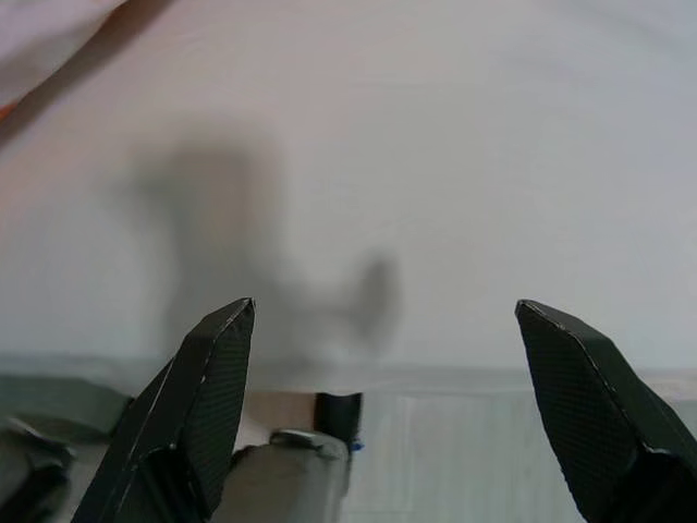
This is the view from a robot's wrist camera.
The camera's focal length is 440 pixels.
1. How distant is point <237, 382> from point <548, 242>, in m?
0.164 m
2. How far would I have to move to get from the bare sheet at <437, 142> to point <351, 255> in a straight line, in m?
0.066 m
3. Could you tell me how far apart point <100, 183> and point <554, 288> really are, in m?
0.209 m
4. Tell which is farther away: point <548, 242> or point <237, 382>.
point <548, 242>
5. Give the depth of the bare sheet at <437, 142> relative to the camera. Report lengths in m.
0.204 m
